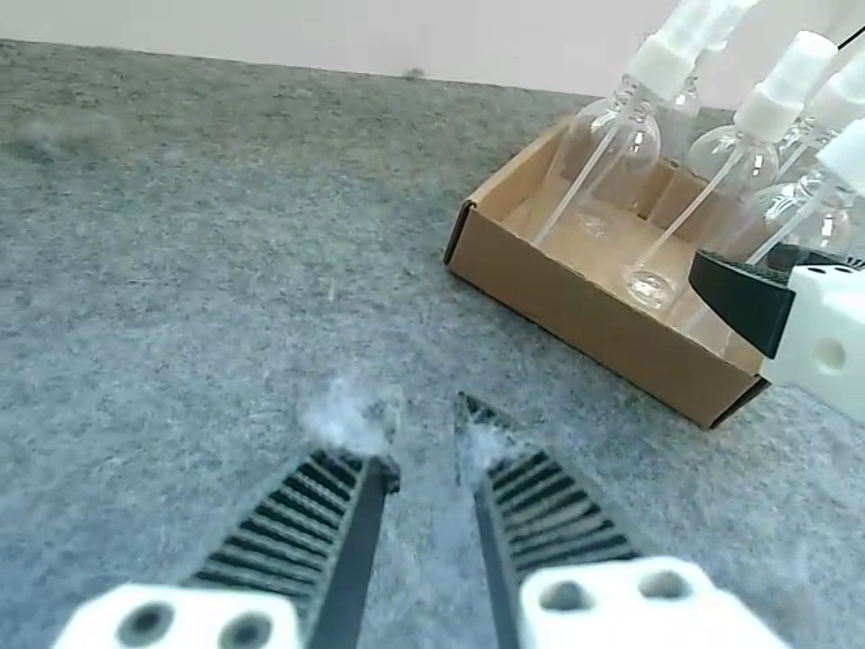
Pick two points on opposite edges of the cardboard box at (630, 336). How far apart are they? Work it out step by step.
True size ≈ 15.2 cm
Endpoints: (491, 178), (710, 426)
Size in the image = √((710 − 491)² + (426 − 178)²) = 331 px
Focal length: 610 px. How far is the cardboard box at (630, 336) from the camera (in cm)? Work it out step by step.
Distance from the camera = focal length × true size / size in the image = 610 × 15.2 / 331 = 28.0 cm
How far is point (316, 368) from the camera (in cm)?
24.5
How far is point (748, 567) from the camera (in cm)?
23.1
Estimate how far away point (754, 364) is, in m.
0.263
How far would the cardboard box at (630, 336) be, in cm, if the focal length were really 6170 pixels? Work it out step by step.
Distance from the camera = focal length × true size / size in the image = 6170 × 15.2 / 331 = 283.3 cm
